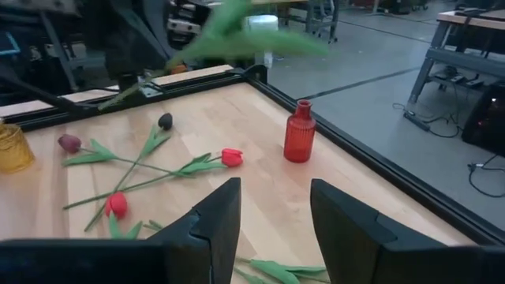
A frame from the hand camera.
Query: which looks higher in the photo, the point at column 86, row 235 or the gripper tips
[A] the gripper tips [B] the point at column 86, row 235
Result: A
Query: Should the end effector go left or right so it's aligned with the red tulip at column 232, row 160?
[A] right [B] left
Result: B
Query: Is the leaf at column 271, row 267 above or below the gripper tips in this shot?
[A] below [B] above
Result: A
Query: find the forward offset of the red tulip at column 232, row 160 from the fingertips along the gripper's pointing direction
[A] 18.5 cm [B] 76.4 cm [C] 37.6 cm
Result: C
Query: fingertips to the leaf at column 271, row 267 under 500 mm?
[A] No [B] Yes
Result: B
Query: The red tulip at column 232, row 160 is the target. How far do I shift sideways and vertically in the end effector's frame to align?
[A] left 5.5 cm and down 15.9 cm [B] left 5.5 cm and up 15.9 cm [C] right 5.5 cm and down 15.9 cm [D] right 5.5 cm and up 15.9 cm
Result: A
